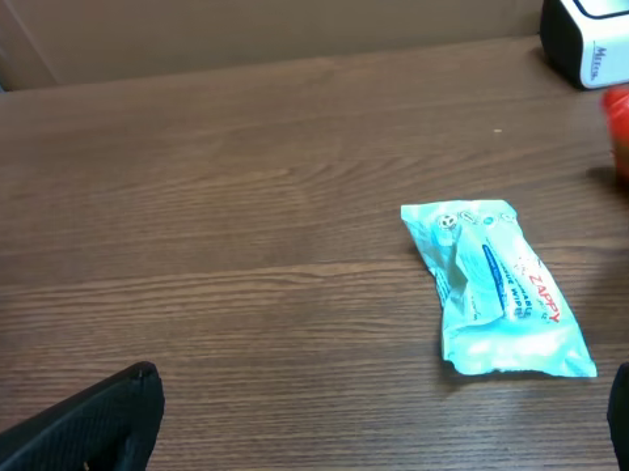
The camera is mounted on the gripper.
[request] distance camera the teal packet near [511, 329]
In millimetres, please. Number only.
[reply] 234
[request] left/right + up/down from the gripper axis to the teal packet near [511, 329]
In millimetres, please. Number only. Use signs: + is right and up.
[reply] +74, -76
